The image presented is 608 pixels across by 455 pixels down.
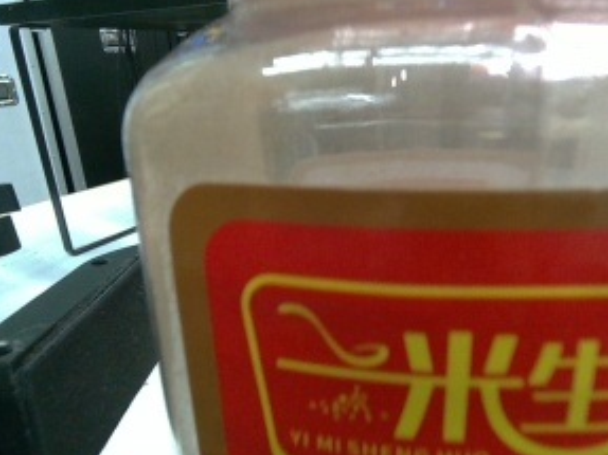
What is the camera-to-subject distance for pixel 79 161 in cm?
196.8

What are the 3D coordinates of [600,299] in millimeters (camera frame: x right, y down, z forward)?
(22, 5, 32)

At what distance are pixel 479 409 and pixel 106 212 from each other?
603mm

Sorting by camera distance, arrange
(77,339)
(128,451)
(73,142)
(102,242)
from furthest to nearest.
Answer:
(73,142) → (102,242) → (128,451) → (77,339)

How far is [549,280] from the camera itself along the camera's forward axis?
3.2 cm

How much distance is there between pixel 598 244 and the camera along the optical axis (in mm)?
31

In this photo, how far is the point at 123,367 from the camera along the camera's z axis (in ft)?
0.28

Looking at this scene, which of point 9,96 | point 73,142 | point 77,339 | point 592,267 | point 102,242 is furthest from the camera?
point 73,142

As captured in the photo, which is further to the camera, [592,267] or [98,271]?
[98,271]

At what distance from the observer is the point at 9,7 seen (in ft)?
1.26

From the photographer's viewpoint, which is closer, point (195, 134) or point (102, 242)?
point (195, 134)

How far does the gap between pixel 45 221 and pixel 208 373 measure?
0.60 metres

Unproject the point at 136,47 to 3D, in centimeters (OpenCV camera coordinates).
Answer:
(-70.4, -76.4, 201.5)

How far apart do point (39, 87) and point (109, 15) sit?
175.8 centimetres

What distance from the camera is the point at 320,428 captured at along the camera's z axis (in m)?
0.04

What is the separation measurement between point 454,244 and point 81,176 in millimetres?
2170

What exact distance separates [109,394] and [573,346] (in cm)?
7.3

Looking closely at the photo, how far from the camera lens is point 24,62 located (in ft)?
1.30

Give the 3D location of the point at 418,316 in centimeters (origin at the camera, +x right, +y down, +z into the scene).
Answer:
(0.9, 0.7, 3.4)

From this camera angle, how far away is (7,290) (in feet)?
1.30

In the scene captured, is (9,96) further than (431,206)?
Yes

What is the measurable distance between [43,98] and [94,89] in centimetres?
19.7

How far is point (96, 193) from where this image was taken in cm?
66.7
